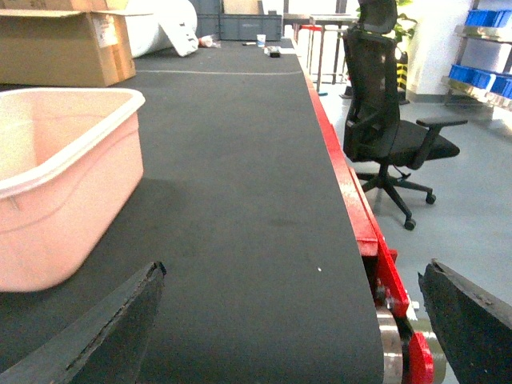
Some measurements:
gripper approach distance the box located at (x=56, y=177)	19 cm.
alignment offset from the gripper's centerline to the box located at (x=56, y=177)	20 cm to the left; 6 cm down.
